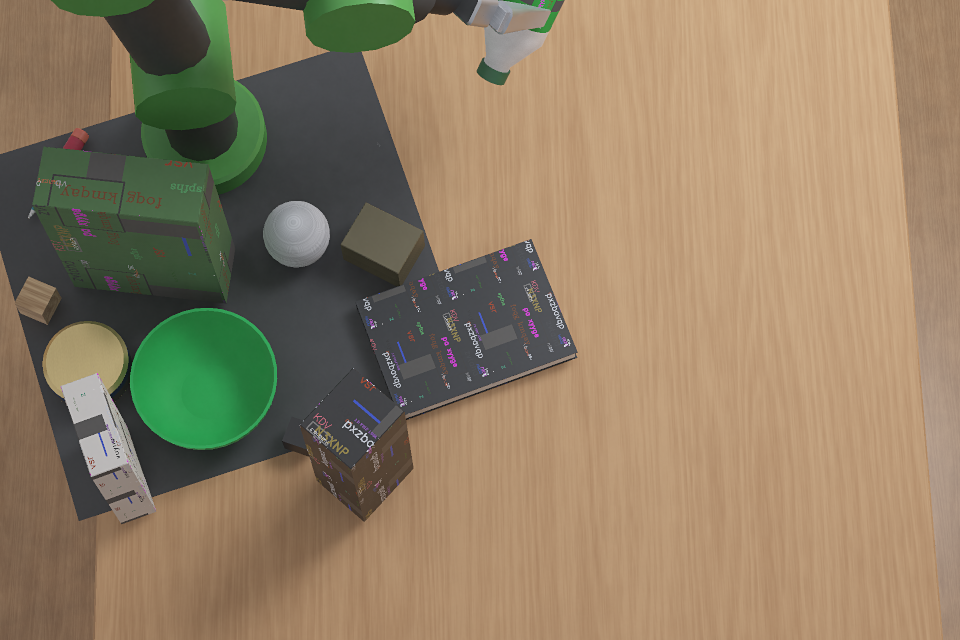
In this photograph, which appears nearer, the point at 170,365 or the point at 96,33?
the point at 170,365

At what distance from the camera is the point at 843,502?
2.357 m

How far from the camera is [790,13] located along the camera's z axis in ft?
8.291

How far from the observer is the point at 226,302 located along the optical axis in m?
2.432

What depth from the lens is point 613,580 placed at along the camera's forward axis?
2.336m

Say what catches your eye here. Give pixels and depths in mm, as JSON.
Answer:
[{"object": "cube", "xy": [38, 300], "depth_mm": 2404}, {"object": "ball", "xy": [296, 234], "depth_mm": 2387}]

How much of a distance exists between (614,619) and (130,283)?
0.585 meters

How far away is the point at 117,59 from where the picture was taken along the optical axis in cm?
252.3

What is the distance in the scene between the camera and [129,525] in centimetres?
236.1

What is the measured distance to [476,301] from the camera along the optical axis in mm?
2410

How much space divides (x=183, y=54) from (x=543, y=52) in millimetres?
451

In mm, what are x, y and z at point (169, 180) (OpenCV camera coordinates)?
(-287, -129, 2233)

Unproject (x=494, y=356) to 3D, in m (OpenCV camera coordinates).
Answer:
(0.014, 0.036, 2.391)

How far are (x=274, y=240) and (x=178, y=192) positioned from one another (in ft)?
0.609

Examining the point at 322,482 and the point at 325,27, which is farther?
the point at 322,482

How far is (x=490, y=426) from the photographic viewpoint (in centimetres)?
238.7

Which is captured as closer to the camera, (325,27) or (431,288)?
(325,27)

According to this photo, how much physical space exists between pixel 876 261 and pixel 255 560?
69.1cm
